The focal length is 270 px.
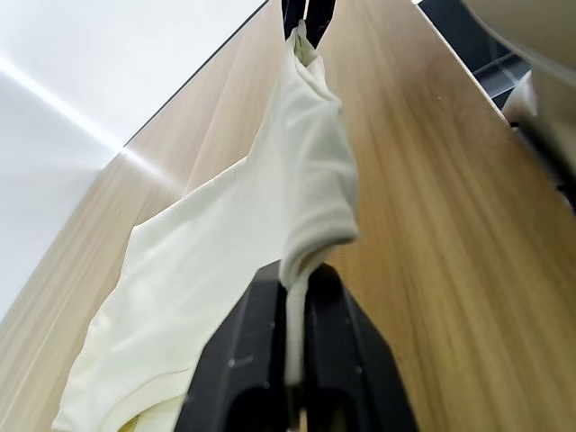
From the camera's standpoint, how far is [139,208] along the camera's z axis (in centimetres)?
43.8

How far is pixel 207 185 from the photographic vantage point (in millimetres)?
286

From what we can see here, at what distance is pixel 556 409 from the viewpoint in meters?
0.088

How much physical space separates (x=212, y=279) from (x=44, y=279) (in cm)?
54.7

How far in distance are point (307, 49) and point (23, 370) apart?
0.536 metres

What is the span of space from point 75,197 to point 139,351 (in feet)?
2.314

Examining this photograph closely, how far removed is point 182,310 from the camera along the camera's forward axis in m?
0.211

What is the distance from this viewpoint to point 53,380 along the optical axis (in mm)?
317

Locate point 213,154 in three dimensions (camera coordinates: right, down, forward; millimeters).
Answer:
(-109, -111, 375)

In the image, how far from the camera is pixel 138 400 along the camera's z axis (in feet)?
0.588

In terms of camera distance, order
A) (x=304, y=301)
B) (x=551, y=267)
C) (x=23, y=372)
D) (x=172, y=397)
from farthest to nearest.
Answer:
(x=23, y=372) > (x=172, y=397) > (x=551, y=267) > (x=304, y=301)

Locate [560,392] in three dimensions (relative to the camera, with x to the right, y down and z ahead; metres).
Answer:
(0.090, 0.053, 0.090)

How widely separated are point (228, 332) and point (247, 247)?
0.142 m

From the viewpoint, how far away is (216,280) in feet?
0.679

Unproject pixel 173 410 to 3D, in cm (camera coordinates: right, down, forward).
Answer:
(-7.0, 10.3, 16.0)

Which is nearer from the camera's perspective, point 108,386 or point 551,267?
point 551,267

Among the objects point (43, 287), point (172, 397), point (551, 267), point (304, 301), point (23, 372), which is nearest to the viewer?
point (304, 301)

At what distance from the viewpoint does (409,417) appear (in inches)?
1.92

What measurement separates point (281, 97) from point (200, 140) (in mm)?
344

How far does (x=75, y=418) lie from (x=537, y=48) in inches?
14.27

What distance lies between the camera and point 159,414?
6.47 inches

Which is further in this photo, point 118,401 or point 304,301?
point 118,401

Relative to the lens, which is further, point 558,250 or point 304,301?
point 558,250
